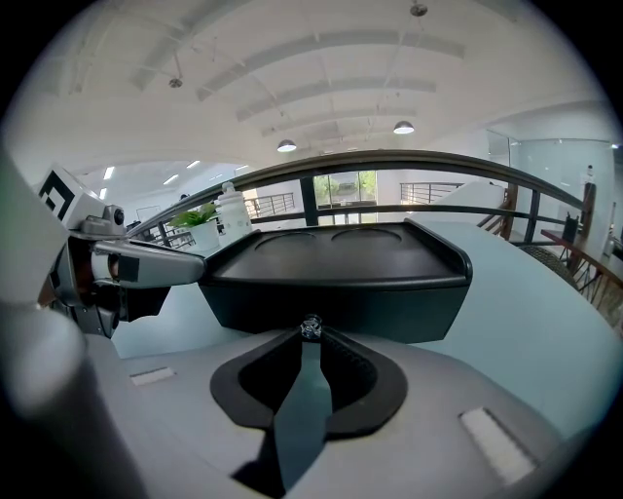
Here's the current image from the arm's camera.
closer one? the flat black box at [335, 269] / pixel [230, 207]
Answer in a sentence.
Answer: Between the flat black box at [335, 269] and pixel [230, 207], the one more in the foreground is the flat black box at [335, 269].
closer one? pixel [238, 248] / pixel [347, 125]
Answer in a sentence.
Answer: Between pixel [238, 248] and pixel [347, 125], the one more in the foreground is pixel [238, 248].
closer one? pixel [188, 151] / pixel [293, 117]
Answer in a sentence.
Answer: Between pixel [188, 151] and pixel [293, 117], the one more in the foreground is pixel [188, 151].
